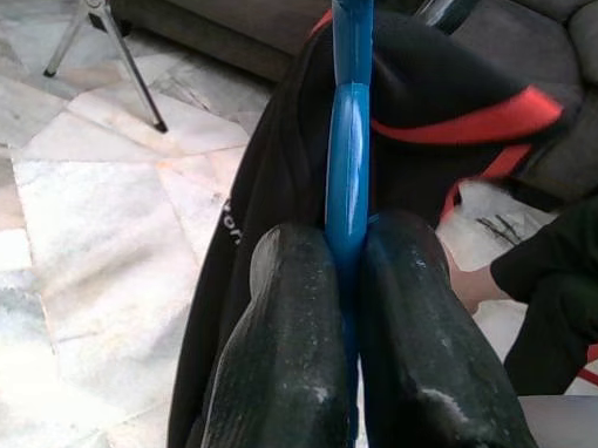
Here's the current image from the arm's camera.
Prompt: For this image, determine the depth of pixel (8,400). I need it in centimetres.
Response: about 80.0cm

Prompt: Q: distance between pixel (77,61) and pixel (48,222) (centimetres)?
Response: about 66.0cm

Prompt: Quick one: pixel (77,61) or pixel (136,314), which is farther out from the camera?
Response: pixel (77,61)

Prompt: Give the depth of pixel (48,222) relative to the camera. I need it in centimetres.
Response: about 104.3cm

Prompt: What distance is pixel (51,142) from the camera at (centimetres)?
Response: about 120.3cm

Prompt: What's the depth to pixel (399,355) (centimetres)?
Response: about 6.0cm

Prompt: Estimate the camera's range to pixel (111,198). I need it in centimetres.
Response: about 112.9cm

